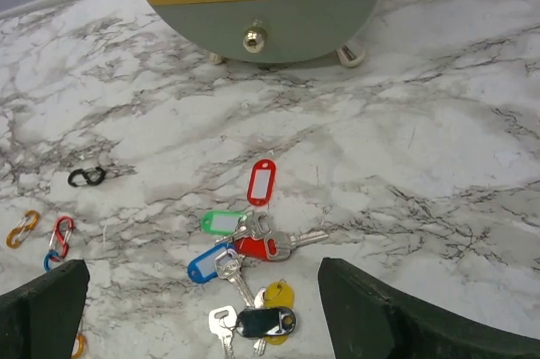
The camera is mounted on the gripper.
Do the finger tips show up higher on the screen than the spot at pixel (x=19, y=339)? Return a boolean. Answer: True.
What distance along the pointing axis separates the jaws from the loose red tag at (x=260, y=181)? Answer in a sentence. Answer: Along where the gripper points, the separation between its tips and the loose red tag at (x=260, y=181) is 17.7 cm.
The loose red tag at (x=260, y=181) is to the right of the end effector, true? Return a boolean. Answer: true
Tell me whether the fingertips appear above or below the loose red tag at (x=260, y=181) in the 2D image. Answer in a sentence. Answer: In the 2D image, the fingertips are below the loose red tag at (x=260, y=181).
